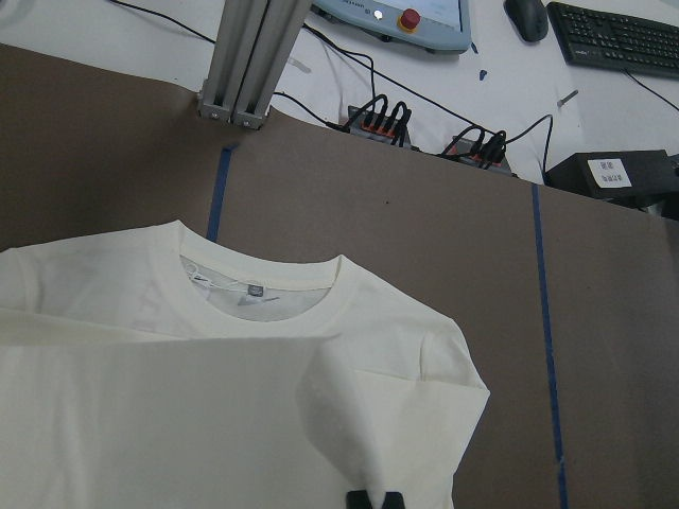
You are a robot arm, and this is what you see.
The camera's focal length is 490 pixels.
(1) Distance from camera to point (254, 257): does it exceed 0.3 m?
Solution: yes
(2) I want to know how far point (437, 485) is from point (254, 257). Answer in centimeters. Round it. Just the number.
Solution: 28
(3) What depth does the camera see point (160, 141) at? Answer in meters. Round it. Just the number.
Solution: 0.48
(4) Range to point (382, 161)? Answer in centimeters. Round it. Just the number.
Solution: 58
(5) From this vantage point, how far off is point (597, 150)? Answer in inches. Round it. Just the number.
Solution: 35
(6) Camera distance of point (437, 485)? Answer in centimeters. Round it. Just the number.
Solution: 47
